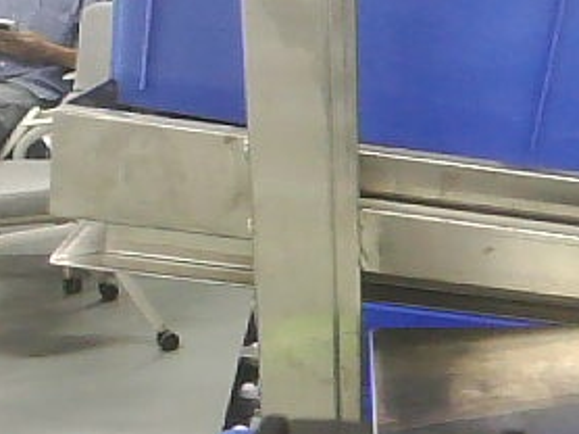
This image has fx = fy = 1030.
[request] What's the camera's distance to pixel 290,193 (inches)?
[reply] approximately 23.5 in
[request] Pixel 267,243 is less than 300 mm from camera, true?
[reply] no
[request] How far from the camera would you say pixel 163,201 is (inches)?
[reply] approximately 25.6 in
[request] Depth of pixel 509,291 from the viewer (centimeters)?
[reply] approximately 61.8 cm
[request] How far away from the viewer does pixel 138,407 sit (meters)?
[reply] approximately 2.297 m
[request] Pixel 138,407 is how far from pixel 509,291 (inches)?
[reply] approximately 70.2 in
